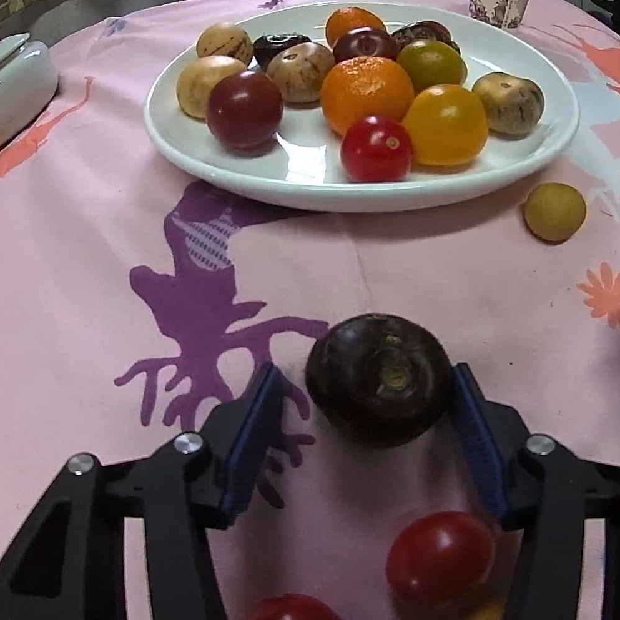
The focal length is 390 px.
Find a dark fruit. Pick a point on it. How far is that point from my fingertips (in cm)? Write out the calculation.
Where the fingertips would meet: pixel (362, 371), depth ≈ 13.1 cm
Dark fruit: pixel (379, 373), depth ≈ 10.5 cm
Forward = object depth - fingertip depth = 10.5 - 13.1 = -2.6 cm
Right of the fingertips ≈ 0.5 cm
Down from the fingertips ≈ -0.6 cm
Straight-line distance = √(forward² + right² + down²) = √((-2.6)² + 0.5² + (-0.6)²) = 2.7 cm
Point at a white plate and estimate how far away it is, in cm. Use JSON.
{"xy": [302, 153], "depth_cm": 18.4}
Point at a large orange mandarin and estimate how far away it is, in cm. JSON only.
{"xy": [364, 85], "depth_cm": 16.2}
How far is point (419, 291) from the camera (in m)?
0.144
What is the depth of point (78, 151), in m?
0.200
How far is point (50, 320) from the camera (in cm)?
13.1
